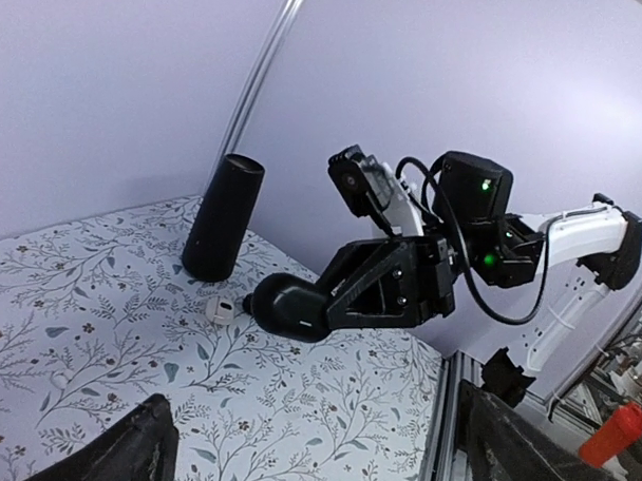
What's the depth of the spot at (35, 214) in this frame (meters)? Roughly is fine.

About 0.47 m.

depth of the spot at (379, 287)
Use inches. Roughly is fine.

About 10 in.

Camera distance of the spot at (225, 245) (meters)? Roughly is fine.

About 0.58 m.

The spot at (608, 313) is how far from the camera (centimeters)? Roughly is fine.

About 63 cm.

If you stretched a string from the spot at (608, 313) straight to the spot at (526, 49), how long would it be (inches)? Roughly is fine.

About 24 in.

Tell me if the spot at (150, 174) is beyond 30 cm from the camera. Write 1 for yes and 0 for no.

1

